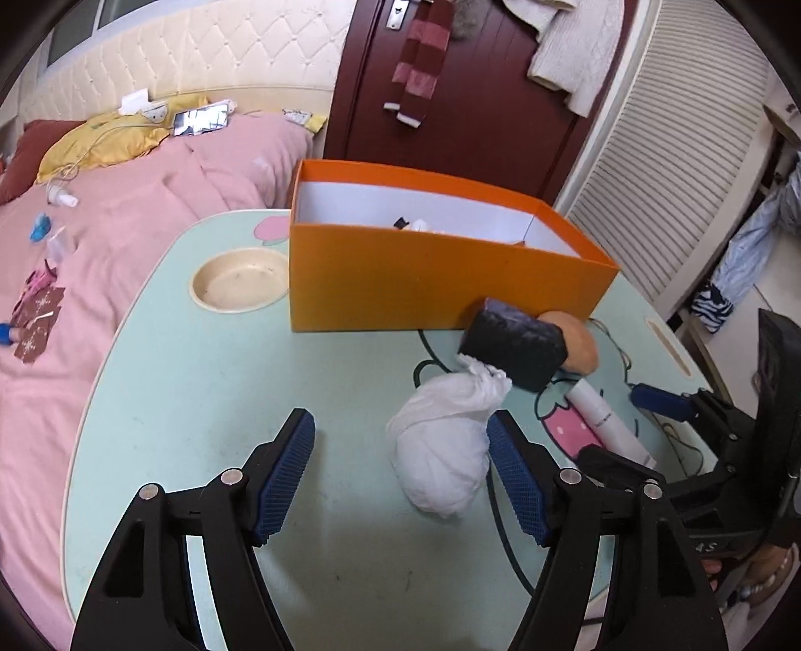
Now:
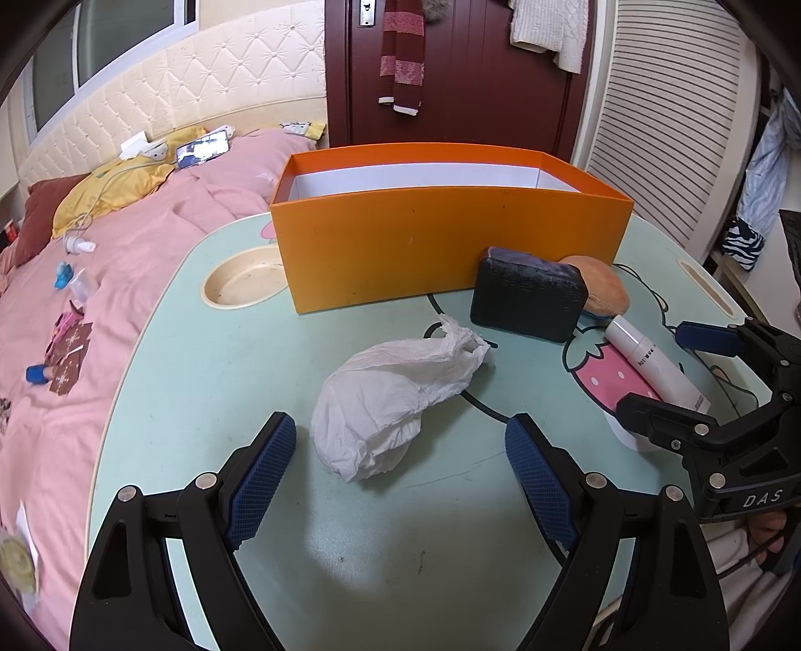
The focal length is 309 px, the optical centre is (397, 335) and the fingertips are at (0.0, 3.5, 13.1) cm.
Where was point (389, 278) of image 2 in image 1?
[387, 310]
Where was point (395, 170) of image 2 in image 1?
[401, 196]
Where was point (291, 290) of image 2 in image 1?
[291, 307]
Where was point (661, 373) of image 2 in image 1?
[615, 437]
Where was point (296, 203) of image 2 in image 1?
[317, 226]
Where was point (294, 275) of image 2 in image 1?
[297, 293]
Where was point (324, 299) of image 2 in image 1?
[322, 321]
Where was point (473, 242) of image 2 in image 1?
[470, 289]
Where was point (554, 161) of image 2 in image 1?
[552, 213]
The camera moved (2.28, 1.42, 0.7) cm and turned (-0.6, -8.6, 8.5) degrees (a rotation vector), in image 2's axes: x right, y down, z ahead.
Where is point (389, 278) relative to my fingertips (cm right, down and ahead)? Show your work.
Same point in image 1: (387, 310)
Lens distortion: small
Without the rotation = (387, 310) rotated by (0.6, 8.6, -8.5) degrees = (430, 305)
Disparity in x = 430 − 389 = 41 px
Pixels from centre = 430 − 397 = 33 px
Depth = (focal length × move right − pixels from centre × move ahead) / disparity = (309 × 2.28 − 33 × 0.7) / 41 = (704.52 − 23.1) / 41 = 681.42 / 41 = 16.6 cm
Right of the camera = (x − centre x) × depth / focal length = (389 − 397) × 16.6 / 309 = -0.4 cm
Down from the camera = (y − centre y) × depth / focal length = (278 − 335) × 16.6 / 309 = -3.1 cm
From the fingertips = (right, down, depth) − fingertips = (-0.4, -3.1, 16.6) − (0.0, 3.5, 13.1) = (-0.4, -6.6, 3.5) cm
Between the fingers? no
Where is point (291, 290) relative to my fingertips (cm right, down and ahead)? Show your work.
Same point in image 1: (291, 307)
Lens distortion: small
Without the rotation = (291, 307) rotated by (0.6, 8.6, -8.5) degrees = (337, 317)
Disparity in x = 337 − 291 = 46 px
Pixels from centre = 337 − 397 = -60 px
Depth = (focal length × move right − pixels from centre × move ahead) / disparity = (309 × 2.28 − (-60) × 0.7) / 46 = (704.52 − (-42)) / 46 = 746.52 / 46 = 16.2 cm
Right of the camera ≈ -5.8 cm
Down from the camera ≈ -2.5 cm
From the fingertips = (right, down, depth) − fingertips = (-5.8, -2.5, 16.2) − (0.0, 3.5, 13.1) = (-5.8, -6.0, 3.1) cm
Between the fingers? no
